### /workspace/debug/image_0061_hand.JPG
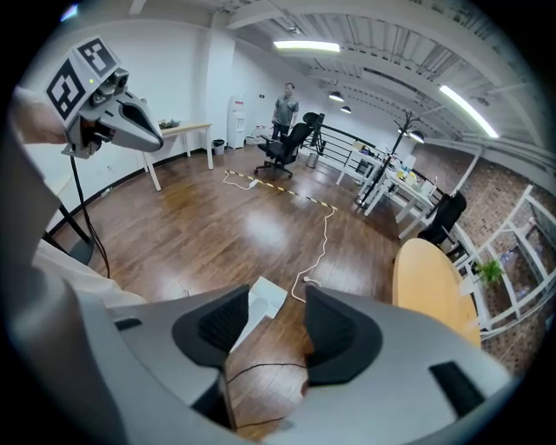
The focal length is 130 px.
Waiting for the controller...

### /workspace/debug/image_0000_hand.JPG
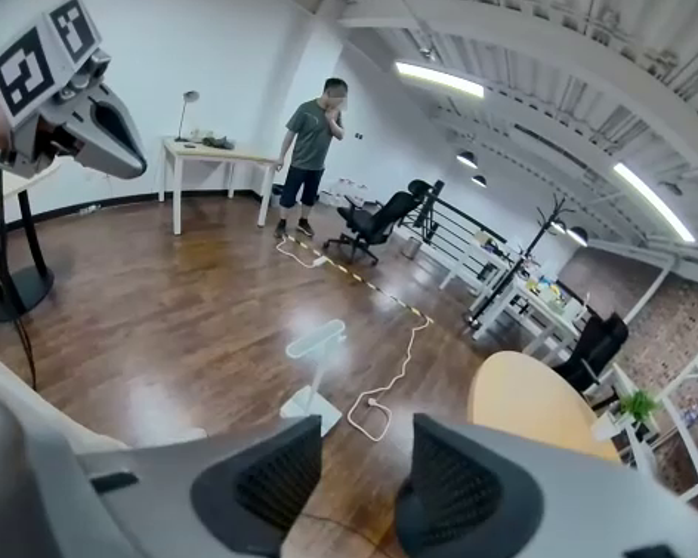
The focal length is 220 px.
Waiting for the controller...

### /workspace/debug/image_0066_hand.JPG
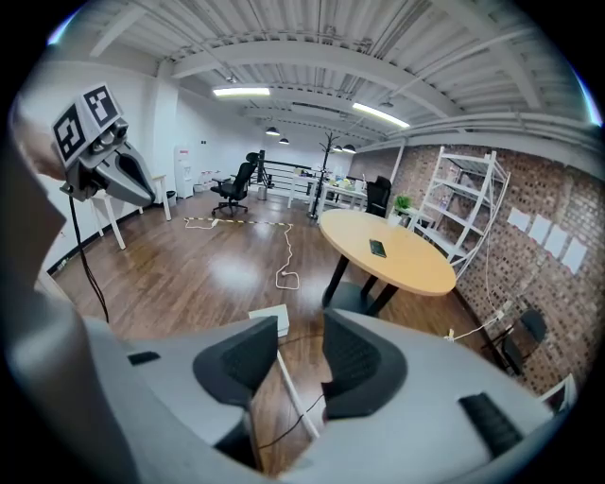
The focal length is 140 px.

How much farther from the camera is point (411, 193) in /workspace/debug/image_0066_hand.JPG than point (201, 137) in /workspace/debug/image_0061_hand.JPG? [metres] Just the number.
0.73
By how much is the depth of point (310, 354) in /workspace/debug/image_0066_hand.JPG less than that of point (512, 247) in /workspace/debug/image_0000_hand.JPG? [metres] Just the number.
1.50
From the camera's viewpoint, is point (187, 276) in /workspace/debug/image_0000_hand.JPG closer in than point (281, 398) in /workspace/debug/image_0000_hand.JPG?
No.
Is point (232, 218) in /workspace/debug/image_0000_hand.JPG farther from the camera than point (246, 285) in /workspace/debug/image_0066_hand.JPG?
Yes.
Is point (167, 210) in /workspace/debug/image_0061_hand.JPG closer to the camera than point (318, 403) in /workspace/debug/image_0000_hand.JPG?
No.
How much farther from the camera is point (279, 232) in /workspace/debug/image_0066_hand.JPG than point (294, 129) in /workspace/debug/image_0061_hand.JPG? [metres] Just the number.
0.73
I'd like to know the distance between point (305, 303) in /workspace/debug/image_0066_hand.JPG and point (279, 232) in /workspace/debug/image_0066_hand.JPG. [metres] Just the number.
1.27
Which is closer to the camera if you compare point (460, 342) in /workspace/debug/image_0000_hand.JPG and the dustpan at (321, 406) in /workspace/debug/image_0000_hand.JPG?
dustpan at (321, 406) in /workspace/debug/image_0000_hand.JPG
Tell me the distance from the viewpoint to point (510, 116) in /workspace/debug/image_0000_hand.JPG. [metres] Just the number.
2.53
